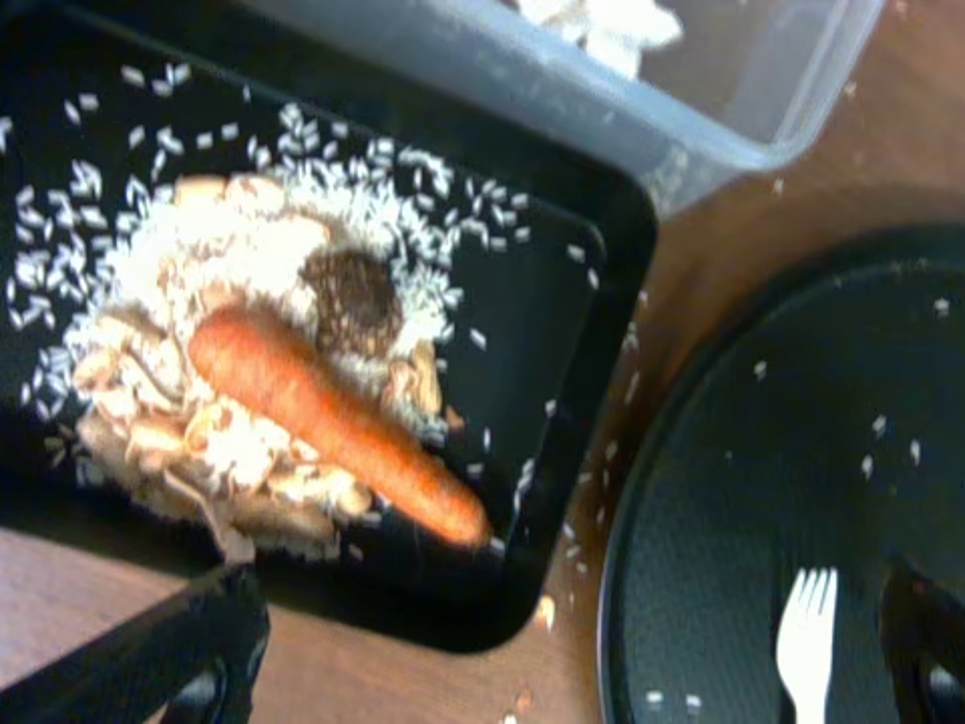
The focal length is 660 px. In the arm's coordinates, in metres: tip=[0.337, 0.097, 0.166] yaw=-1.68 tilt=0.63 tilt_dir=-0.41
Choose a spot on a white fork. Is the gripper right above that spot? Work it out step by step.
White fork: pixel (805, 640)
Spot straight below the gripper: (484, 509)
Gap right in the picture ~ 0.143 m
Gap up in the picture ~ -0.060 m
Picture right, in the arm's axes = (cos(yaw), sin(yaw)) = (cos(-1.68), sin(-1.68)) = (-0.109, -0.994)
Picture up, in the arm's axes = (-sin(yaw), cos(yaw)) = (0.994, -0.109)
Move = gap right * picture right + gap up * picture up = 0.143 * (-0.109, -0.994) + (-0.060) * (0.994, -0.109) = (-0.075, -0.136) m
Target = tip + move = (0.337, 0.097) + (-0.075, -0.136) = (0.262, -0.039) m
Distance to move = sqrt((-0.075)**2 + (-0.136)**2) = 0.155 m
Lined up (within 0.02 m)? 0.155 >= 0.02, so no
